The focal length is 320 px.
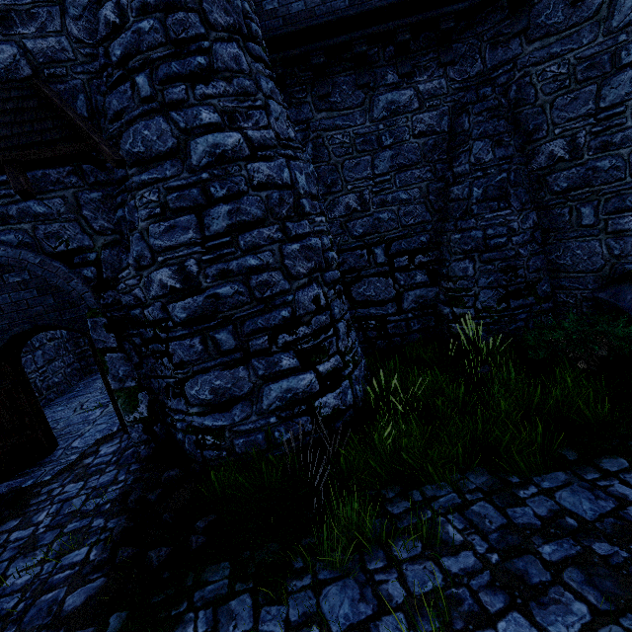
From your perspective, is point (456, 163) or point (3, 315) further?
point (456, 163)

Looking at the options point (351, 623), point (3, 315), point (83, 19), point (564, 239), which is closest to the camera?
point (351, 623)

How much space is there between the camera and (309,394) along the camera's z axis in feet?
18.5

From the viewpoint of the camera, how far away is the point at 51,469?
254 inches

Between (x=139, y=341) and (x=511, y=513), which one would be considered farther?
(x=139, y=341)

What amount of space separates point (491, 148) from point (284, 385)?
7152 mm

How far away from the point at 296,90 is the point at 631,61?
22.1 ft

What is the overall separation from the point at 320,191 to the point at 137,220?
4.77 meters

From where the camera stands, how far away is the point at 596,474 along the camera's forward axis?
3.75 metres

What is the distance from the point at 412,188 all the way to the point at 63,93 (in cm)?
735

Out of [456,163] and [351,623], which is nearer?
[351,623]

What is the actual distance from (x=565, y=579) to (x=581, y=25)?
9.29 metres

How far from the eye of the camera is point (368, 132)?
8.03 metres

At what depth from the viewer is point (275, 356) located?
5.56 meters

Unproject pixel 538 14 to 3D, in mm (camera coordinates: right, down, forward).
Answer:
(4660, -6314, 6613)

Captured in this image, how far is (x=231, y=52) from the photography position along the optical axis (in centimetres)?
514

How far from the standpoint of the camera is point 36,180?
17.3 ft

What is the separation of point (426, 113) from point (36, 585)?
11.1 meters

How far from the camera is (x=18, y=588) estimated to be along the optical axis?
3.88 meters

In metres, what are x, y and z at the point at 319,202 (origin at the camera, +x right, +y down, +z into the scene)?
(0.07, -2.27, 6.36)

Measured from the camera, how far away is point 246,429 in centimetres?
546

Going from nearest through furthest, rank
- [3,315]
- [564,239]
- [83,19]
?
[83,19] → [3,315] → [564,239]

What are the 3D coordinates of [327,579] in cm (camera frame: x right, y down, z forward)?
(12, 267, 321)
